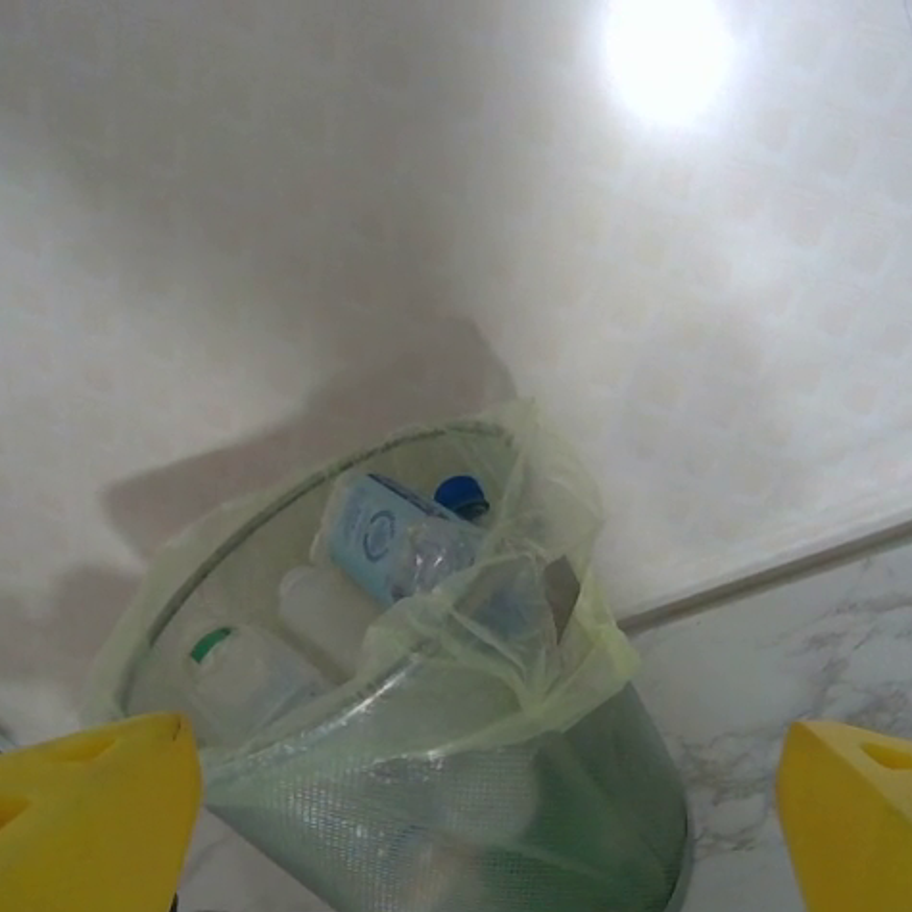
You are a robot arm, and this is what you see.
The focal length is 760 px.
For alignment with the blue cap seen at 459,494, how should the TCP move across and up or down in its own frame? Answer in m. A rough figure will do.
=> left 0.02 m, down 0.14 m
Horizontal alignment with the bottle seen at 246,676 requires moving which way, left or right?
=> left
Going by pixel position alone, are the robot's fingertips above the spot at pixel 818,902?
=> yes
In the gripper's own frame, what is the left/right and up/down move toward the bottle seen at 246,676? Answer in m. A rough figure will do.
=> left 0.12 m, down 0.18 m
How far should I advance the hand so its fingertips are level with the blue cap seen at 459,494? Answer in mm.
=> around 354 mm
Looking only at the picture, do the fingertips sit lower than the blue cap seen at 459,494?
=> yes
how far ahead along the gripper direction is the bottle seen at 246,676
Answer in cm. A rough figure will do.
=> around 23 cm
